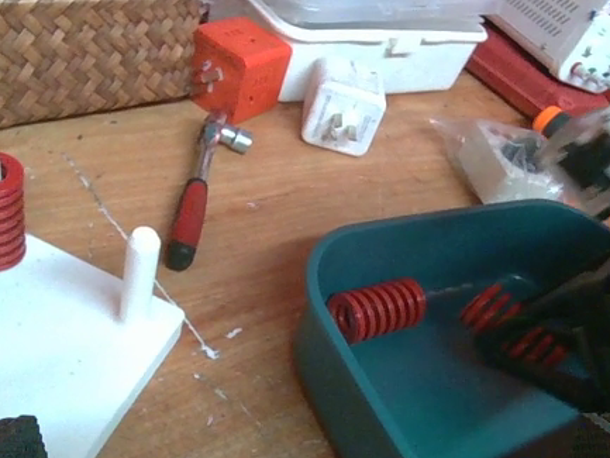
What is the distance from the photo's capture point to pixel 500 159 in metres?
0.447

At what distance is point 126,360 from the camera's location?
251 mm

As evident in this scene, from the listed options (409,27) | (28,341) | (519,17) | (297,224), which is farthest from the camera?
(519,17)

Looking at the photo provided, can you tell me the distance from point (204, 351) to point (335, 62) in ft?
0.895

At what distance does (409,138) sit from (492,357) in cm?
27.7

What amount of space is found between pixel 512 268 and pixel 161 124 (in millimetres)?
281

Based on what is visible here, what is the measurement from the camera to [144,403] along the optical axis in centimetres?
25.5

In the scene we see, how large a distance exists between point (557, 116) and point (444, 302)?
322mm

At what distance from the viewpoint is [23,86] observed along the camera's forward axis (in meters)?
0.342

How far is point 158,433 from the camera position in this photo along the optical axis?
0.246 metres

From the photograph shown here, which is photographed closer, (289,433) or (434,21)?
(289,433)

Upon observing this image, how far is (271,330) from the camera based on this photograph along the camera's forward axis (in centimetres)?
30.8

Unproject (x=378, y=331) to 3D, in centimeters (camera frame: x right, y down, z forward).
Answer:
(4.1, 5.7, 30.5)

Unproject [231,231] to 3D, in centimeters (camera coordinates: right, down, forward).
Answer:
(-4.8, 0.2, 35.7)

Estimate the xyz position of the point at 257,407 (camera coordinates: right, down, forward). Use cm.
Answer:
(-2.4, 8.9, 27.0)

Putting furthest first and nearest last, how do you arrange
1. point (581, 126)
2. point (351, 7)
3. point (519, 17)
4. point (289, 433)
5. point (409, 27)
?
point (519, 17)
point (409, 27)
point (351, 7)
point (289, 433)
point (581, 126)

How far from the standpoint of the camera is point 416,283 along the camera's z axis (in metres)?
0.324

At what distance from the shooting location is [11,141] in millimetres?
358

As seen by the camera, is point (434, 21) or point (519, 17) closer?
point (434, 21)

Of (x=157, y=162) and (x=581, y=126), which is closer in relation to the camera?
(x=581, y=126)

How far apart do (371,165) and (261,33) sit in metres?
0.140

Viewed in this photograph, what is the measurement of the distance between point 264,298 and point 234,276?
0.074ft

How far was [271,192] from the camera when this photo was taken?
0.400 metres
